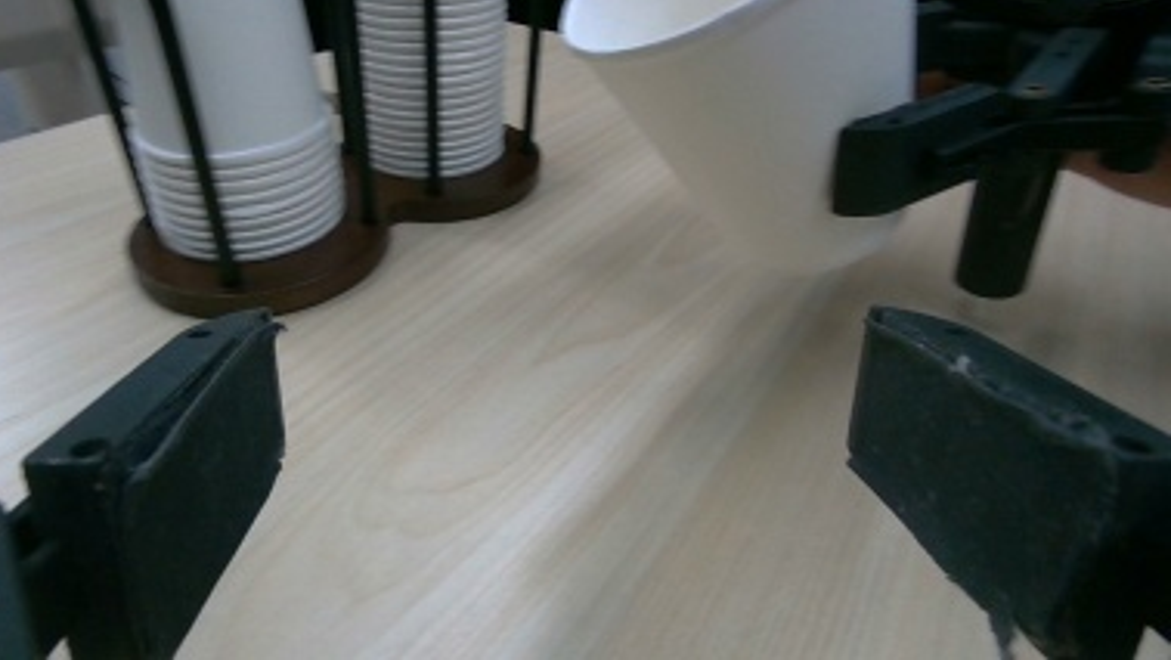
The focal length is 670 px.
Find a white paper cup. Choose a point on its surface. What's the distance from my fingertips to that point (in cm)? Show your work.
Where the fingertips would meet: pixel (575, 327), depth ≈ 11.2 cm
White paper cup: pixel (735, 20), depth ≈ 12.8 cm
Ahead = object depth − fingertip depth = 12.8 − 11.2 = 1.6 cm
Right of the fingertips ≈ 3.2 cm
Down from the fingertips ≈ -5.8 cm
Total distance = √(ahead² + right² + down²) = √(1.6² + 3.2² + (-5.8)²) = 6.8 cm
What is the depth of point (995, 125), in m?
0.158
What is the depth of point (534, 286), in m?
0.274
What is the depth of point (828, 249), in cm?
17.9
